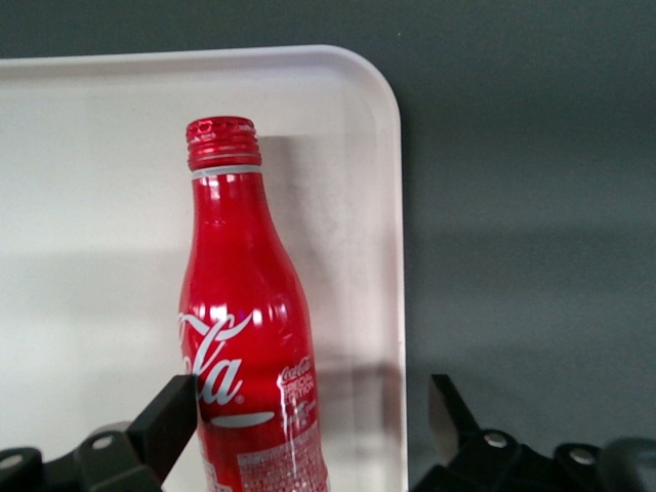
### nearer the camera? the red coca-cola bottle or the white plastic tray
red coca-cola bottle

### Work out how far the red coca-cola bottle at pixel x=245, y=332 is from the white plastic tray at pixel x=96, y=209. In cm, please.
10.9

